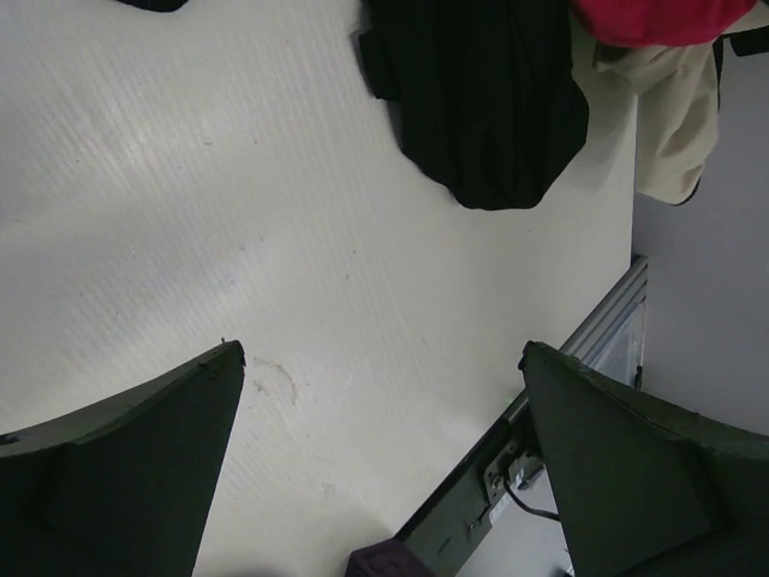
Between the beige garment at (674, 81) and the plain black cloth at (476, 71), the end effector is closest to the plain black cloth.
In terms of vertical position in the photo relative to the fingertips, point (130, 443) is further down.
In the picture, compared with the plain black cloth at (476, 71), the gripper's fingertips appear lower.
